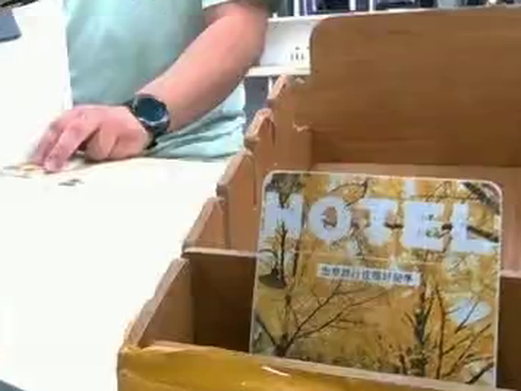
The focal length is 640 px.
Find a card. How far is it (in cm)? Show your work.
Location: (376, 286)
Opposite edges: (257, 269), (498, 284)
Span in pixels = √((498 − 257)² + (284 − 269)²) = 241 px
Real span ≈ 5.5 cm
Distance = focal length × real span / span in pixels = 640 × 5.5 / 241 = 14.6 cm
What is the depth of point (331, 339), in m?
0.147
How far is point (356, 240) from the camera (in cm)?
14.8
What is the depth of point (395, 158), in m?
0.271
